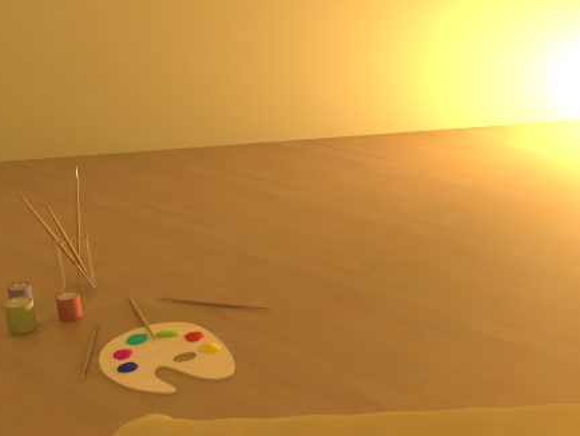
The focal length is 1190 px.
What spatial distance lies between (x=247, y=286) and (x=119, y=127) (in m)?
1.47

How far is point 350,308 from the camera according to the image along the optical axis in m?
2.91

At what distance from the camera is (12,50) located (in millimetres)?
4292

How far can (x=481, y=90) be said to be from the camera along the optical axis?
168 inches

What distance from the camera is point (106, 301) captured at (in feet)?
10.1

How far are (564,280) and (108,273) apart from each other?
48.0 inches

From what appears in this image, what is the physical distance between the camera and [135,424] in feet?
5.17

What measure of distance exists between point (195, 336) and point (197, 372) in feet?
0.58

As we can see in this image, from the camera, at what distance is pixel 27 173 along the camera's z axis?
14.0 feet

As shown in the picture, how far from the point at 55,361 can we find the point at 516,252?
4.08ft

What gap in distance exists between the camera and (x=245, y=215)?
3618mm

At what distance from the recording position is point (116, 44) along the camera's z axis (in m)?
4.27

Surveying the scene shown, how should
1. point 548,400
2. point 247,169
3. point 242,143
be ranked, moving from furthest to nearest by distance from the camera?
point 242,143 → point 247,169 → point 548,400

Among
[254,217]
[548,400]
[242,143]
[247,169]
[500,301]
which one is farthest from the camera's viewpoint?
[242,143]

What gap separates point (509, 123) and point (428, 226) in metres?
1.05

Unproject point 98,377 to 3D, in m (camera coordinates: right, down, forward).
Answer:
(-0.44, 0.36, 2.66)

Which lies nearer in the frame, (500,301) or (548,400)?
(548,400)

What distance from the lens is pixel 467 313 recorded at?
282cm

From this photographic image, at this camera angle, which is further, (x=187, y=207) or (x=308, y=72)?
(x=308, y=72)

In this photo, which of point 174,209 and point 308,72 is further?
point 308,72

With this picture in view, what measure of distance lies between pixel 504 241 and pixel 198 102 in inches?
59.0

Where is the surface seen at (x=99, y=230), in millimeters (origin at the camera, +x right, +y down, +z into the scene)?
(-582, 39, 3605)

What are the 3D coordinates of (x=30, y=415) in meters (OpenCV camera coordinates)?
(-0.56, 0.42, 2.51)
